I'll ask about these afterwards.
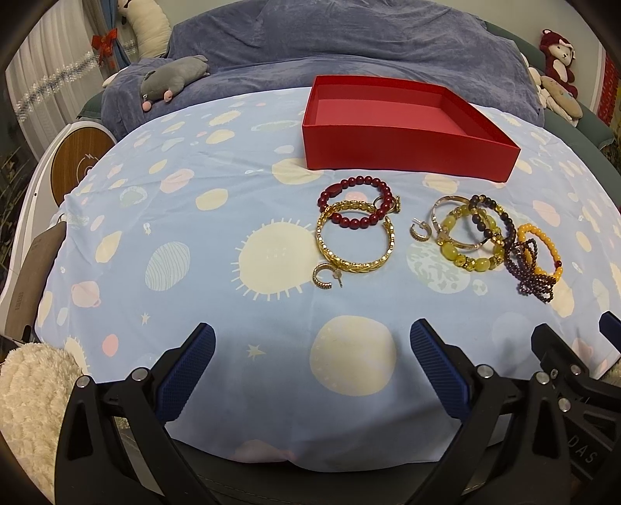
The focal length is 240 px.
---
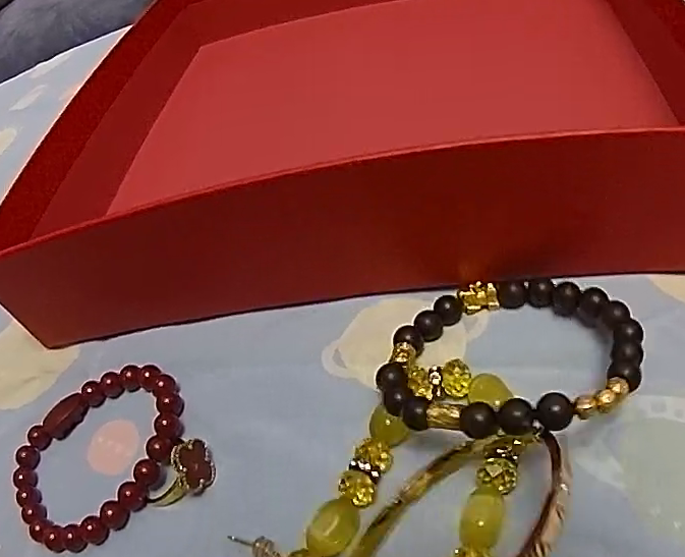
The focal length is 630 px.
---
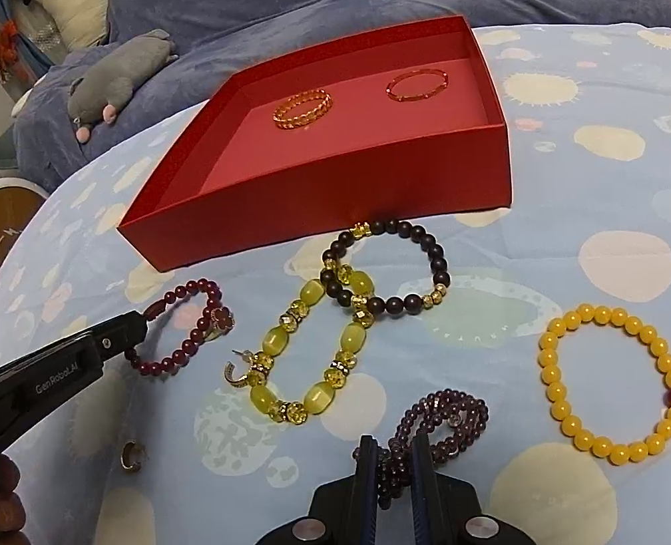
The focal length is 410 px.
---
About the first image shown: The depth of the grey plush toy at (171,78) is 0.74 m.
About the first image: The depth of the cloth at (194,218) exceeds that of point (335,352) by 0.08 m.
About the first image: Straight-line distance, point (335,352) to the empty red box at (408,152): 0.19 m.
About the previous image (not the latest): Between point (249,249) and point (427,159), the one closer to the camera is point (427,159).
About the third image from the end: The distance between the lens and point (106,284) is 0.16 m.
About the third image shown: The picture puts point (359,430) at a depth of 0.15 m.
